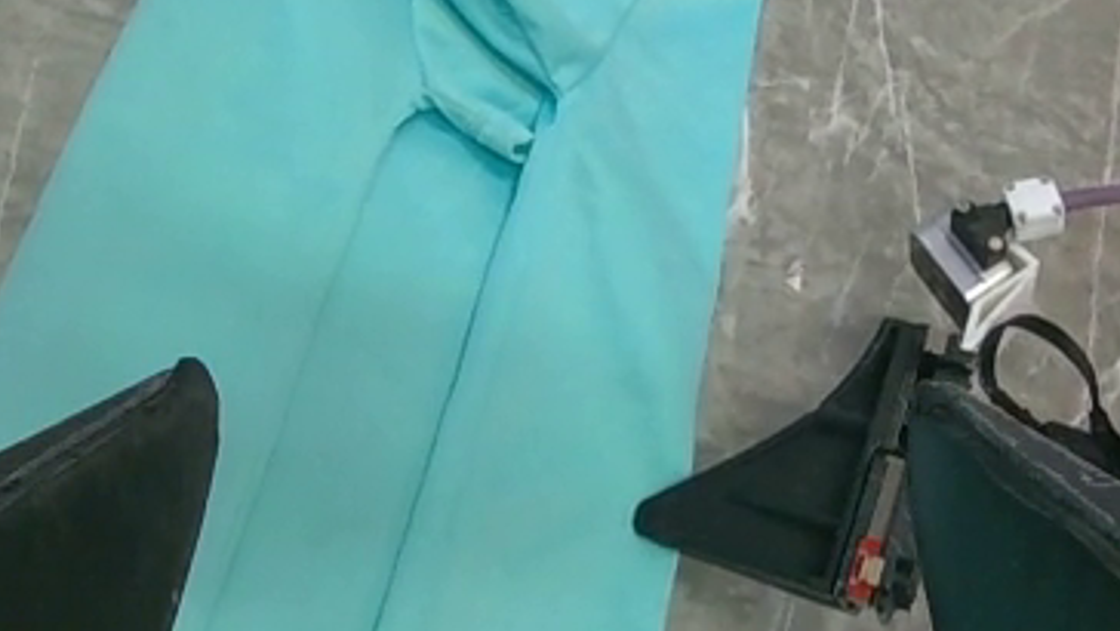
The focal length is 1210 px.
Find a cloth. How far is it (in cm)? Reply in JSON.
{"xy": [401, 152], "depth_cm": 44.5}
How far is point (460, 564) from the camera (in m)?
0.408
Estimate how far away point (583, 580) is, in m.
0.432
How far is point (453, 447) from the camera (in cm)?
41.9
